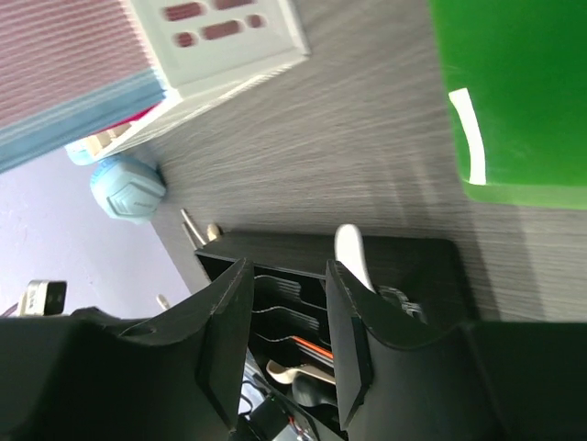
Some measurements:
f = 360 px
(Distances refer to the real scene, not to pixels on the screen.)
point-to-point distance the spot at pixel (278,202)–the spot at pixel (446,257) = 16.8 centimeters.
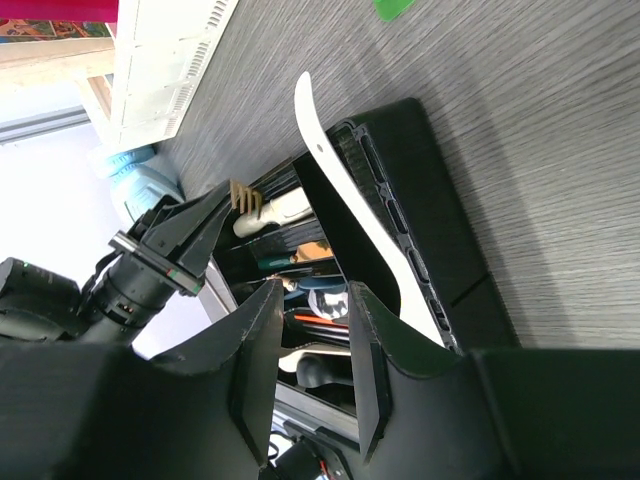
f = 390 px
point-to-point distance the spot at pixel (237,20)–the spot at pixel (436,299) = 26.8 centimeters.
